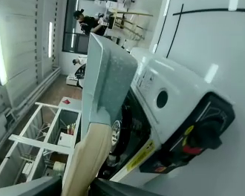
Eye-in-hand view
1. For this image, determine the depth of the spot at (138, 54).
(1) 60 centimetres
(2) 27 centimetres
(3) 41 centimetres
(4) 18 centimetres
2
2. Which is closer to the camera if you compare the spot at (33, 63) and the spot at (12, 46)?
(1) the spot at (33, 63)
(2) the spot at (12, 46)
2
3. Could you tell me how far apart the spot at (33, 63) and the spot at (12, 46) really are?
(1) 62 centimetres
(2) 120 centimetres
(3) 232 centimetres
2
4. Judging from the image, how far is the spot at (3, 28) from the spot at (56, 99)?
(1) 248 centimetres
(2) 473 centimetres
1
5. How much further from the lens than the spot at (51, 162) is the spot at (56, 99)?
(1) 248 centimetres
(2) 174 centimetres
2
6. Let me check the distance from the spot at (51, 162) to the spot at (6, 113).
(1) 91 centimetres
(2) 151 centimetres
2
7. Could you estimate how far the spot at (3, 28) is from the camera?
(1) 134 centimetres
(2) 37 centimetres
(3) 70 centimetres
(4) 20 centimetres
1
8. How far is the spot at (6, 113) from where the picture was taken?
(1) 240 centimetres
(2) 381 centimetres
(3) 152 centimetres
3
